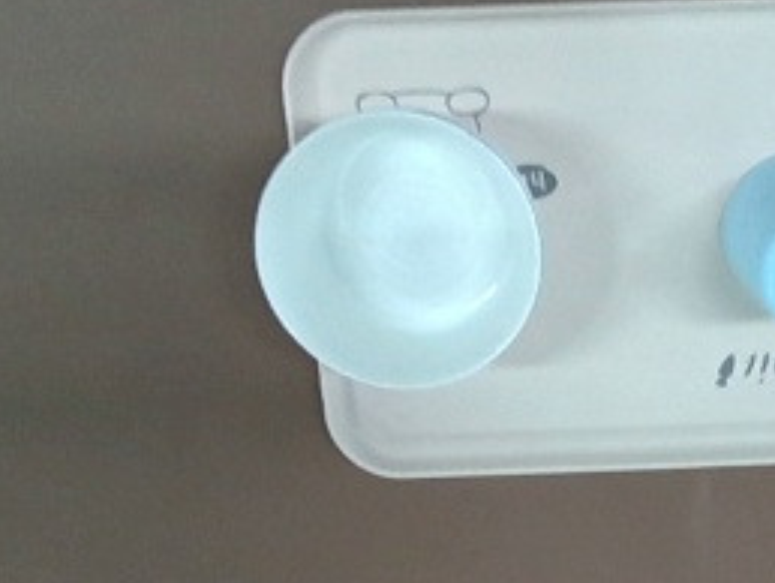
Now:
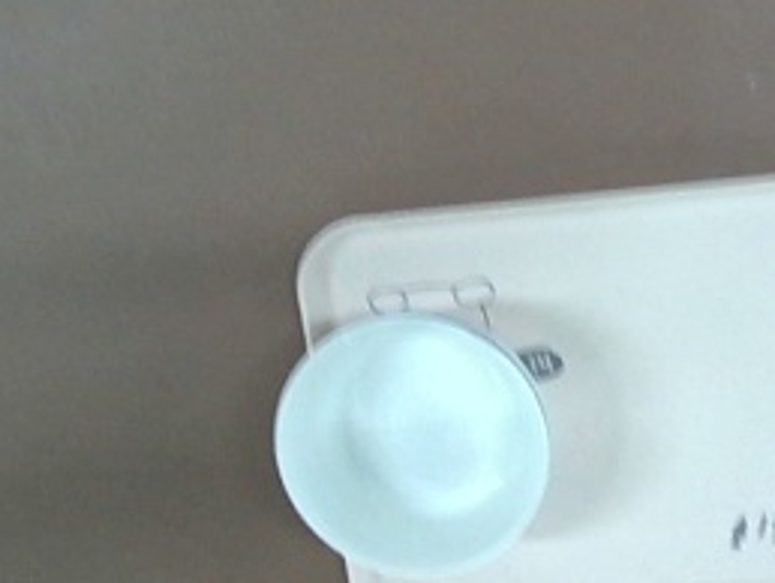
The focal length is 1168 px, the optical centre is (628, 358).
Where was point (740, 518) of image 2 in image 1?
[728, 355]
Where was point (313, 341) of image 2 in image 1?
[297, 139]
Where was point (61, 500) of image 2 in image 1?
[25, 298]
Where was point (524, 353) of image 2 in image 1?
[518, 167]
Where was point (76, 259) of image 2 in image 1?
[47, 40]
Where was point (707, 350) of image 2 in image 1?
[707, 176]
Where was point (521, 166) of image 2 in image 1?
out of view
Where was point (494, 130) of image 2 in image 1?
out of view
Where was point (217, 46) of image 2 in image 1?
out of view
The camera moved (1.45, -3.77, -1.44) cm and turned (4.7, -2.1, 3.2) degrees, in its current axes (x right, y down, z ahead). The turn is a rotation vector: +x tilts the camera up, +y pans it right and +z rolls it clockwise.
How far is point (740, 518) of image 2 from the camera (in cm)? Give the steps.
Same point in image 1: (728, 355)
Lens distortion: small
With the camera's turn undone = (728, 355) rotated by (-4.7, 2.1, -3.2) degrees = (774, 444)
Shift in y = 444 - 518 = -74 px
Pixels from centre = 444 - 358 = 86 px
Depth = (focal length · move down - pixels from centre · move ahead) / shift = (1168 · (-3.77) - 86 · (-1.44)) / (-74) = (-4403.36 - (-123.84)) / (-74) = -4279.52 / (-74) = 57.8 cm
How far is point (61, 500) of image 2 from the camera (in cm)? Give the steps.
Same point in image 1: (25, 298)
Lens distortion: small
With the camera's turn undone = (25, 298) rotated by (-4.7, 2.1, -3.2) degrees = (78, 426)
Shift in y = 426 - 500 = -74 px
Pixels from centre = 426 - 358 = 68 px
Depth = (focal length · move down - pixels from centre · move ahead) / shift = (1168 · (-3.77) - 68 · (-1.44)) / (-74) = (-4403.36 - (-97.92)) / (-74) = -4305.44 / (-74) = 58.2 cm
